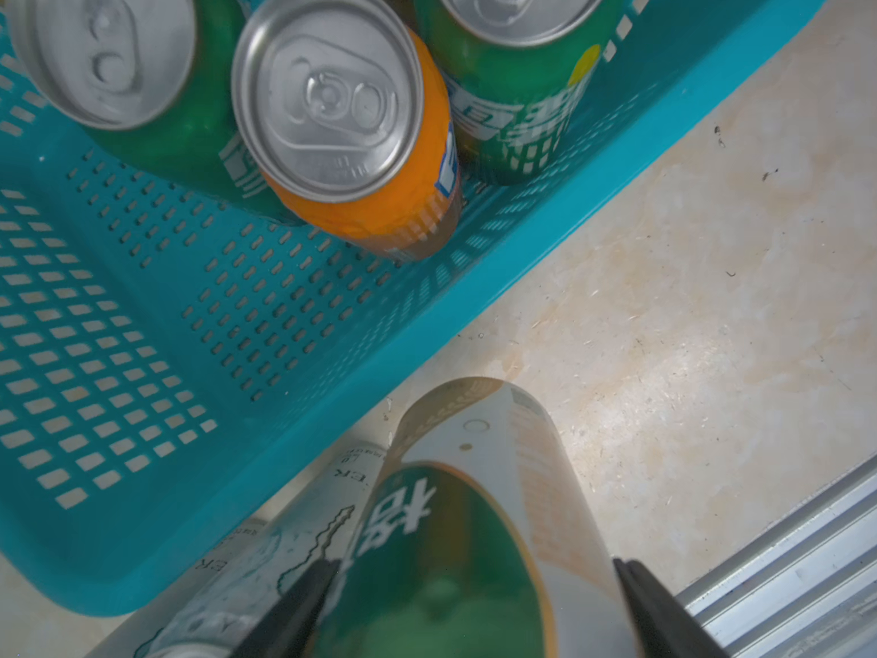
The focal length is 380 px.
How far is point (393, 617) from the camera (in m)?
0.06
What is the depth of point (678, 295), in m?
0.22
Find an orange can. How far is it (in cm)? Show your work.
Pixel: (342, 111)
Opposite edges: (246, 141), (449, 108)
Span in the image = sqrt((449 - 246)^2 + (141 - 108)^2) = 206 px
True span: about 5.9 cm
Depth = focal length * true span / span in the image = 380 * 5.9 / 206 = 10.9 cm
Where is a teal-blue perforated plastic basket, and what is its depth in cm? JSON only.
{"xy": [148, 345], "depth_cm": 22.3}
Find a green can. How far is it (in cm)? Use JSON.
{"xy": [125, 54], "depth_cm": 10.9}
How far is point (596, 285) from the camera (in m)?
0.23
